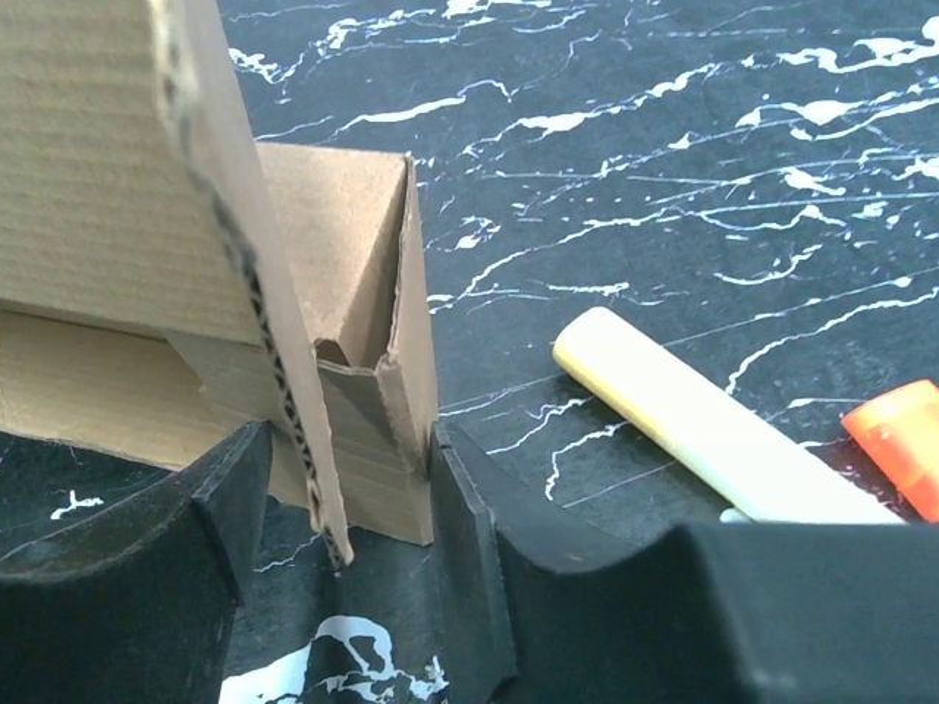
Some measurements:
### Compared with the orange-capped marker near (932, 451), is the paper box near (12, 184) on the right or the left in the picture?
left

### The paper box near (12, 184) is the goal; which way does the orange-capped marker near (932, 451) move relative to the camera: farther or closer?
closer

